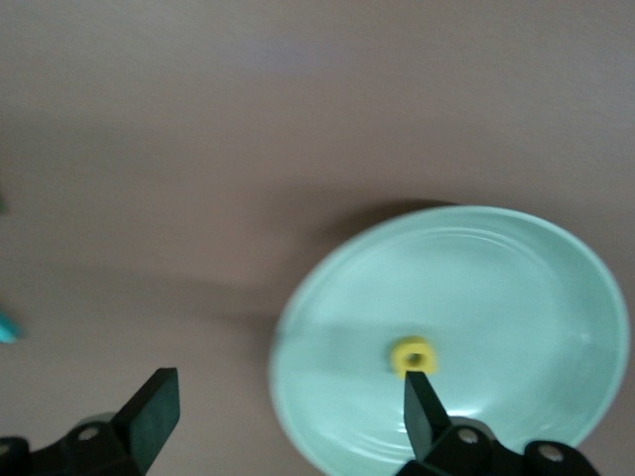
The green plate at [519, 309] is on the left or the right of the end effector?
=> Right.
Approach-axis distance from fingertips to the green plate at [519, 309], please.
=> About 60 millimeters.
